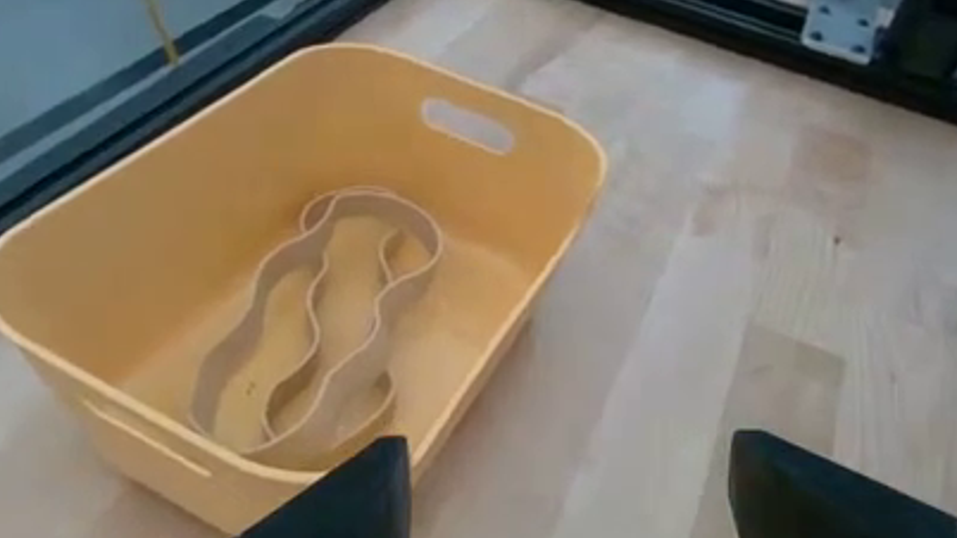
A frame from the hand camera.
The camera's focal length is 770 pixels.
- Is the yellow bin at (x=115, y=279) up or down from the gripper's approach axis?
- down
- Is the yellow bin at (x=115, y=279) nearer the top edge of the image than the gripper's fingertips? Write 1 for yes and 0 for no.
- 1
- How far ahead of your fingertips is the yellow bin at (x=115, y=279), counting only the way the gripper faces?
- 16.7 centimetres
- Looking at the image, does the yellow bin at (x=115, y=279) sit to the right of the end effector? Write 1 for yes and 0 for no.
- 0
